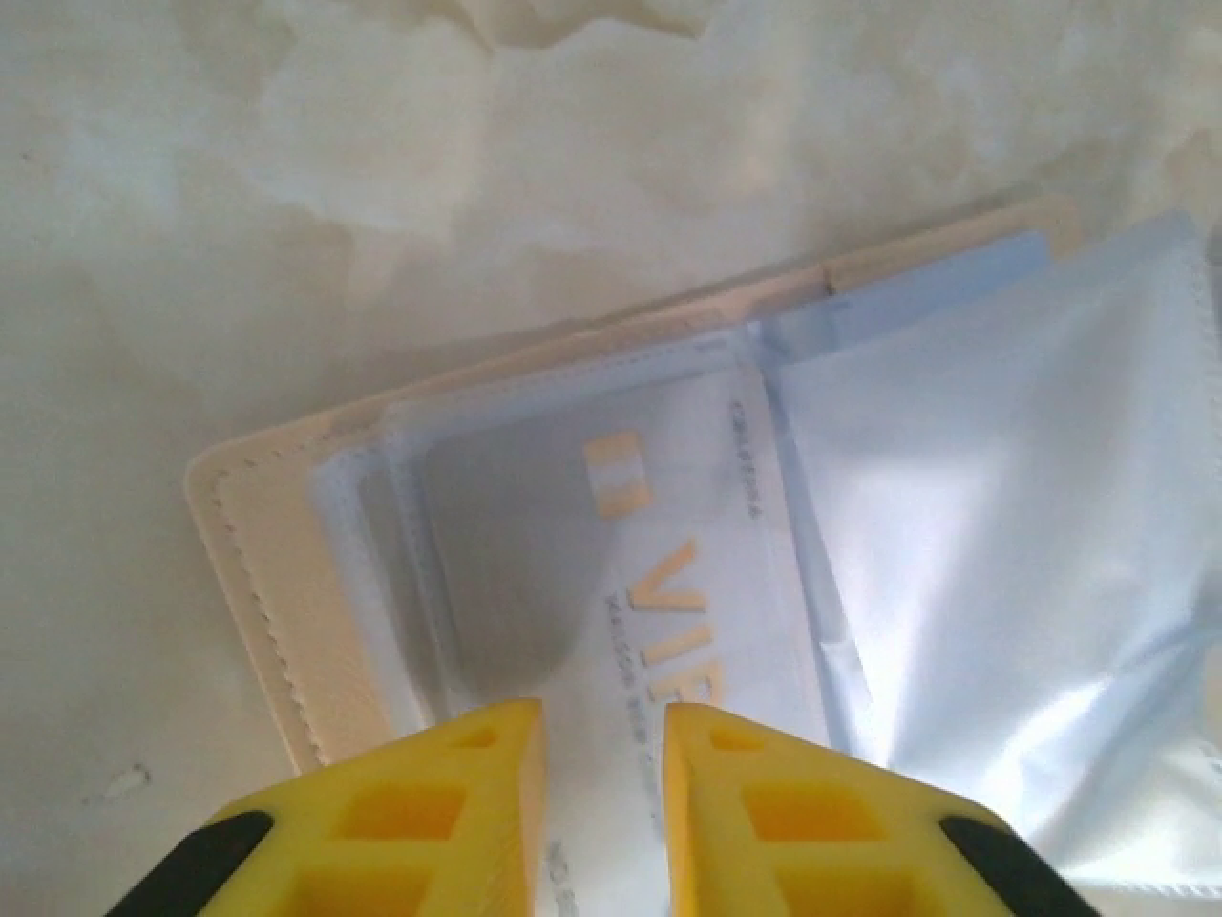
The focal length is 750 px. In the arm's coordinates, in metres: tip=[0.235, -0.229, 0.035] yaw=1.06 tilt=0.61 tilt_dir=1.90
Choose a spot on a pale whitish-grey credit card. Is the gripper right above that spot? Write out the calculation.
Pale whitish-grey credit card: pixel (631, 554)
Where the gripper would land: (561, 703)
Error right in the image ≈ 0.010 m
Error up in the image ≈ 0.021 m
Image right, in the arm's axes = (cos(yaw), sin(yaw)) = (cos(1.06), sin(1.06)) = (0.489, 0.872)
Image up, in the arm's axes = (-sin(yaw), cos(yaw)) = (-0.872, 0.489)
Move = error right * image right + error up * image up = 0.010 * (0.489, 0.872) + 0.021 * (-0.872, 0.489) = (-0.013, 0.019) m
Goal = tip + move = (0.235, -0.229) + (-0.013, 0.019) = (0.222, -0.210) m
Distance to move = sqrt((-0.013)^2 + 0.019^2) = 0.023 m
Lined up (within 0.02 m)? 0.023 >= 0.02, so no
